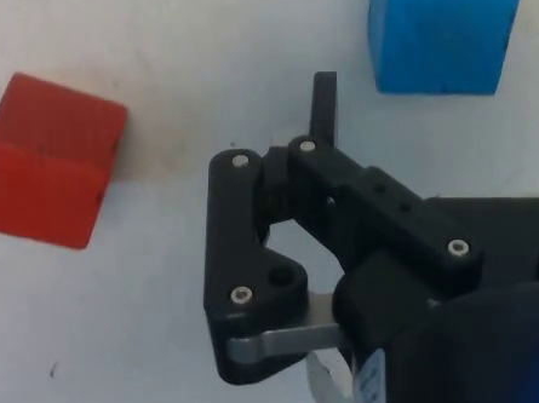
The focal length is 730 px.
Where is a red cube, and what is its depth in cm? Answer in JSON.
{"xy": [51, 161], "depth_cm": 29.6}
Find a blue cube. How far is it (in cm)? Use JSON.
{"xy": [440, 5], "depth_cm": 26.6}
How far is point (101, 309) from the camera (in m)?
0.426
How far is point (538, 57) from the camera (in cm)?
34.6
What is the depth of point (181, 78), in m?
0.332
